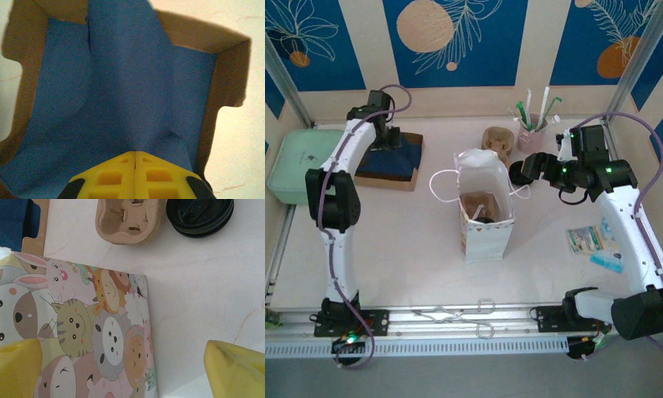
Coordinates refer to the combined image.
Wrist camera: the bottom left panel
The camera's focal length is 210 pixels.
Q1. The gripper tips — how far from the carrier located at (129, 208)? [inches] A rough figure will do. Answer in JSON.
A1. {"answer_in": 12}

